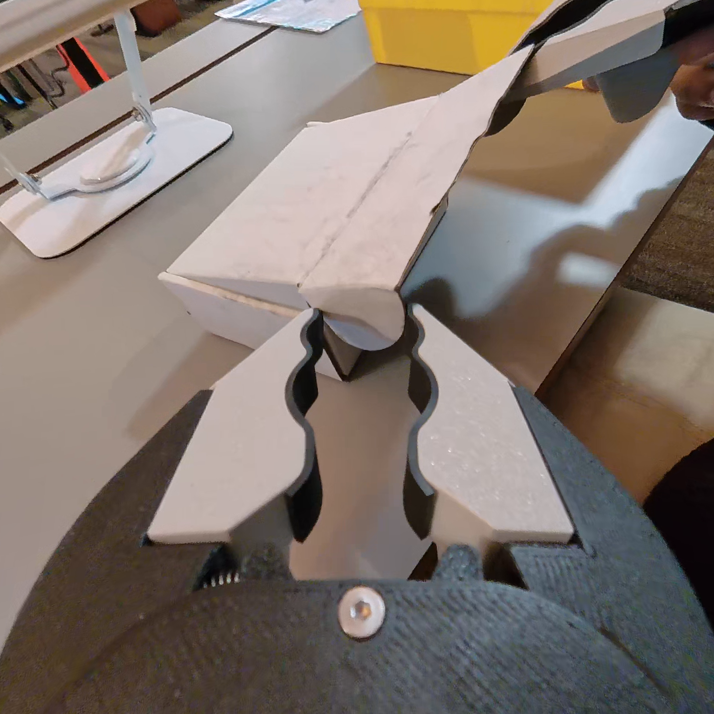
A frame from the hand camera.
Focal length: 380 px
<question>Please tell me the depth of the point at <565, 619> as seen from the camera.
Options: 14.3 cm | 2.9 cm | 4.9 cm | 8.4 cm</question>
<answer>4.9 cm</answer>
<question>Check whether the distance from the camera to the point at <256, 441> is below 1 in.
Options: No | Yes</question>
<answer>No</answer>
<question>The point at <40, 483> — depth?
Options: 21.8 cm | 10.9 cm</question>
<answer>21.8 cm</answer>
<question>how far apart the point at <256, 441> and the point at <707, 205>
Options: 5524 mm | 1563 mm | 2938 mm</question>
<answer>1563 mm</answer>
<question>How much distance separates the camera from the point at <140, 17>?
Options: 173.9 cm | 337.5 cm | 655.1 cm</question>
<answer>337.5 cm</answer>
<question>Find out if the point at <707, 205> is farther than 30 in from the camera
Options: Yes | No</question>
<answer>Yes</answer>
